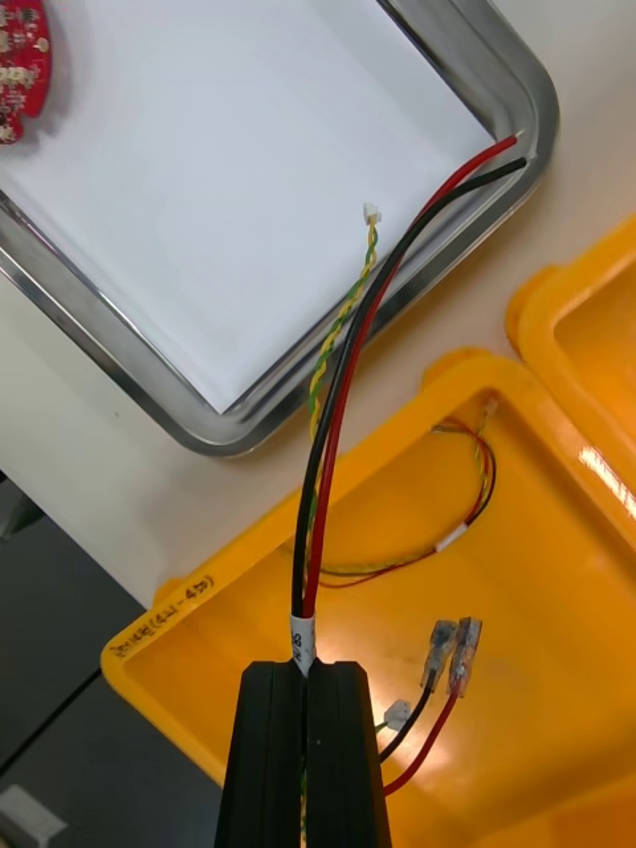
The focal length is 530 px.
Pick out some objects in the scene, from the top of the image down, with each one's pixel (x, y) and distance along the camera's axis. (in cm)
1. metal tray: [467, 43], 23.4 cm
2. white paper sheet: [211, 166], 28.4 cm
3. yellow plastic bin: [574, 326], 28.1 cm
4. yellow plastic bin: [543, 729], 36.2 cm

